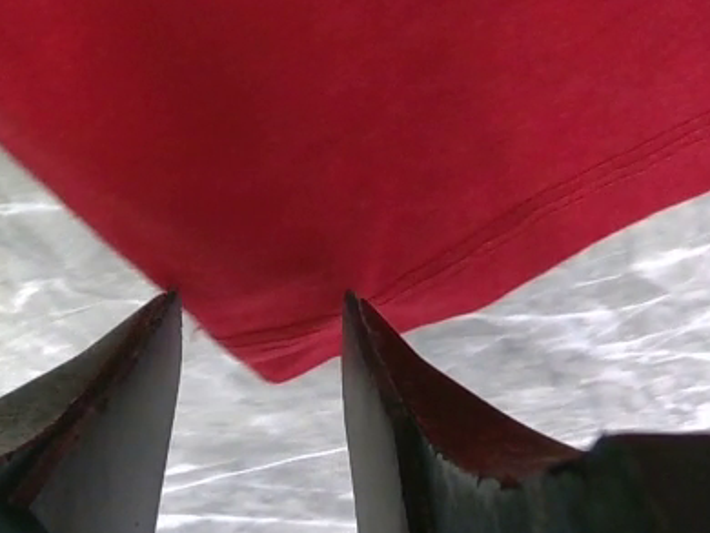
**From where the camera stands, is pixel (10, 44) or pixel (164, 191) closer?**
Should be pixel (10, 44).

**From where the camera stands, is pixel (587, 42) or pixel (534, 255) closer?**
Should be pixel (587, 42).

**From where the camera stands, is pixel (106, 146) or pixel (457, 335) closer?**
Should be pixel (106, 146).

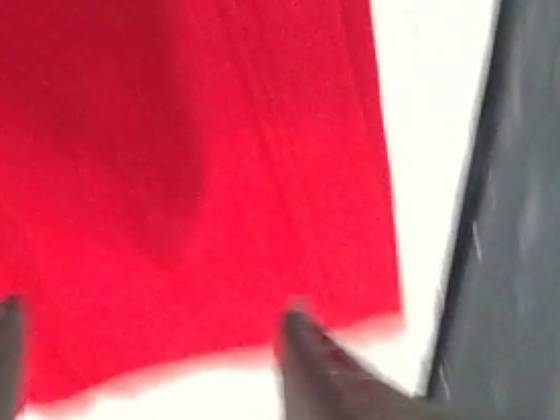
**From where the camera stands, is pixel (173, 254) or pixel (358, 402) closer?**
Should be pixel (358, 402).

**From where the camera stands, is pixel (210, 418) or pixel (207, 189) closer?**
Should be pixel (207, 189).

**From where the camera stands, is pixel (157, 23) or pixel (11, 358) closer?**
Should be pixel (11, 358).

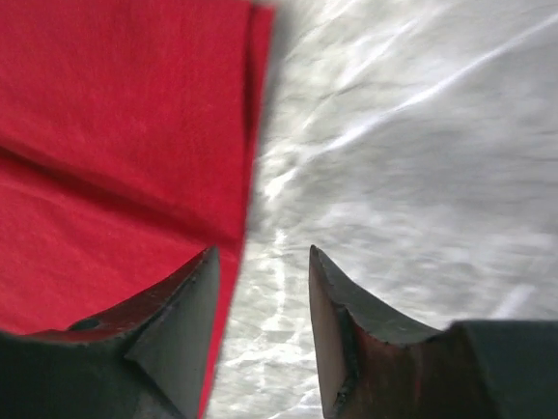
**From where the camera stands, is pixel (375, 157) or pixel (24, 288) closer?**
Should be pixel (375, 157).

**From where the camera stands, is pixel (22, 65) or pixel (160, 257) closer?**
Should be pixel (22, 65).

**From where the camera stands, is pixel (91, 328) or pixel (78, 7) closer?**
Should be pixel (91, 328).

